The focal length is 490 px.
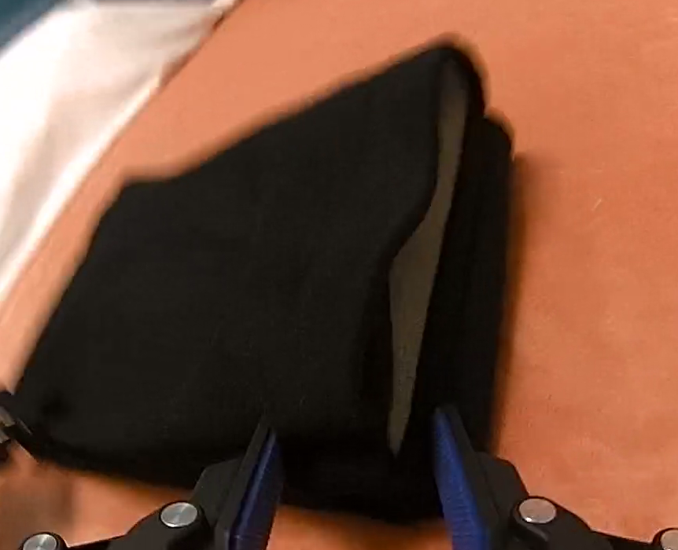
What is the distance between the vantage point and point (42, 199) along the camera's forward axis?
86.1 centimetres

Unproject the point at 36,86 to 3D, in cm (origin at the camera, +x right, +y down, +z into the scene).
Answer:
(-72.7, -46.0, 93.3)

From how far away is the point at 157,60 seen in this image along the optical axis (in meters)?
1.14

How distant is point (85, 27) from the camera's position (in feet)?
3.50

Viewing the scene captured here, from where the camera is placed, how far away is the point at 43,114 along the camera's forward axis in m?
0.91

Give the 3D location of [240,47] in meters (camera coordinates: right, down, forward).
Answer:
(-0.140, -0.319, 0.615)

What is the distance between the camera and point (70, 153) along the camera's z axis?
3.017 ft

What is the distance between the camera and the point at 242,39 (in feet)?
2.17

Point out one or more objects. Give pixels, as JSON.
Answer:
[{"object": "pants", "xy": [246, 288]}]

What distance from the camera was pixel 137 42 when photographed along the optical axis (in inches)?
44.42

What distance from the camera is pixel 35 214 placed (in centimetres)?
84.3
